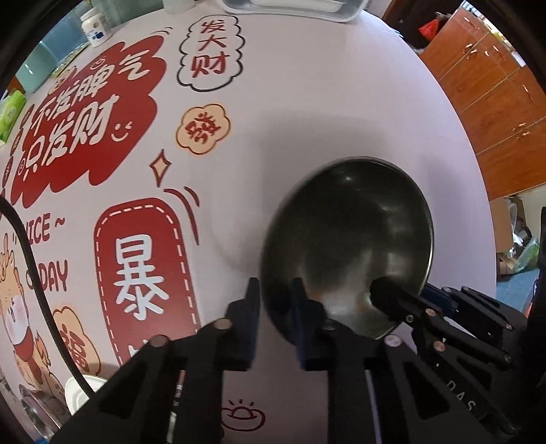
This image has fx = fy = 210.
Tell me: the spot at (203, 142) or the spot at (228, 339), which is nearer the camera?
The spot at (228, 339).

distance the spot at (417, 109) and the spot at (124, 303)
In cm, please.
About 40.7 centimetres.

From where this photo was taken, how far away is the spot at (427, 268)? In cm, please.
About 11.1 centimetres.

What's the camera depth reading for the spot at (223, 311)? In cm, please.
About 14.8 centimetres.

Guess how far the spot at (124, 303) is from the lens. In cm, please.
About 13.9 centimetres.

